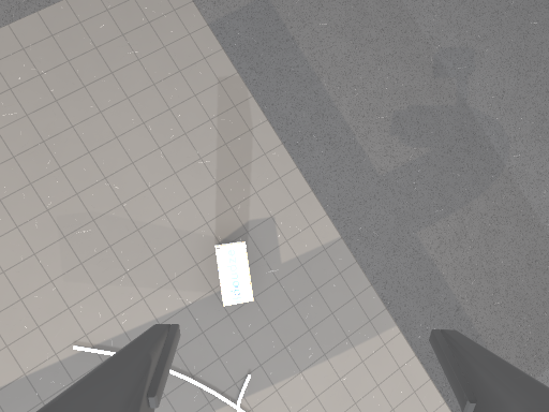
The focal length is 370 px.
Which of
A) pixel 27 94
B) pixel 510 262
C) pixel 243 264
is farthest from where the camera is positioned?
pixel 510 262

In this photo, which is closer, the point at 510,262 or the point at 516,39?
the point at 510,262

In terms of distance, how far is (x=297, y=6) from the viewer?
3.953 feet

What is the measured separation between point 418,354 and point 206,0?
1296mm

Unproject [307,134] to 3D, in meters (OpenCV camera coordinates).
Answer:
(0.104, -0.226, 1.168)

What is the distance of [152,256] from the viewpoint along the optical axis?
46.1 cm

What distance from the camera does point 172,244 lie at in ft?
1.53

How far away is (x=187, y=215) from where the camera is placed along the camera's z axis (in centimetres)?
47.2

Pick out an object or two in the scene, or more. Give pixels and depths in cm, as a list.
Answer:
- box [234,273]: 38.1 cm

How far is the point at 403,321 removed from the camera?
116.1cm

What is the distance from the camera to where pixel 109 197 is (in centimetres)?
45.9

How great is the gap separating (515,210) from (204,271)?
1216mm

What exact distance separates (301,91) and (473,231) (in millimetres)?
734

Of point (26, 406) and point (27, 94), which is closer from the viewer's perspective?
point (26, 406)

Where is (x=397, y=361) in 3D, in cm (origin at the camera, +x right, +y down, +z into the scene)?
(16.6, 21.0, 50.0)

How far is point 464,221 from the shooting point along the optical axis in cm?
123.0

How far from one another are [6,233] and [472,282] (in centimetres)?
126.1

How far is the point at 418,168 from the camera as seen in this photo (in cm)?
122.1
